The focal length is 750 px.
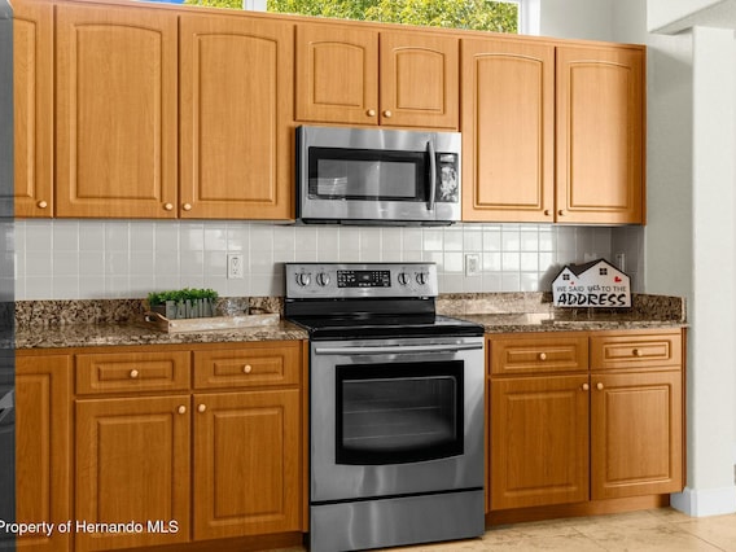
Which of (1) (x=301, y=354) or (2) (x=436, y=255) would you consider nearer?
(1) (x=301, y=354)

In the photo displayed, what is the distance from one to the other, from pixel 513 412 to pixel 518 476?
0.88 feet

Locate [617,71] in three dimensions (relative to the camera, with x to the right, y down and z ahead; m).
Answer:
(1.18, -0.96, 3.57)

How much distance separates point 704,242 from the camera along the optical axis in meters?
3.37

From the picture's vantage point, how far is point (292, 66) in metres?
3.14

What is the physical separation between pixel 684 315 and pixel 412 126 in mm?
1486

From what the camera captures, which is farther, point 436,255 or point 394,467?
point 436,255

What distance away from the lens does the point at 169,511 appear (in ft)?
9.01

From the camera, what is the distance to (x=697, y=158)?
336cm

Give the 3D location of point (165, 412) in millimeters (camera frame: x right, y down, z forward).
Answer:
(-736, 496, 2719)

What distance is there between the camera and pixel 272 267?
11.4ft

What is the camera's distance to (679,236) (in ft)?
11.3

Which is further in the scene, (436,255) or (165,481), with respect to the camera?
(436,255)

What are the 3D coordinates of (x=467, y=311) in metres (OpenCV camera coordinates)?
(0.49, 0.18, 3.72)

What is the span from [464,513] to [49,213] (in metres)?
2.02

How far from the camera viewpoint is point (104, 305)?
3256mm

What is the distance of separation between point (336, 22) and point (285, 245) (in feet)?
3.32

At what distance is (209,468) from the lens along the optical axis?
109 inches

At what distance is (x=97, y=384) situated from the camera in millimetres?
2639

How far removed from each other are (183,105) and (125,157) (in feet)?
1.03

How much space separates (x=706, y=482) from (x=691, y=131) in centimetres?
157
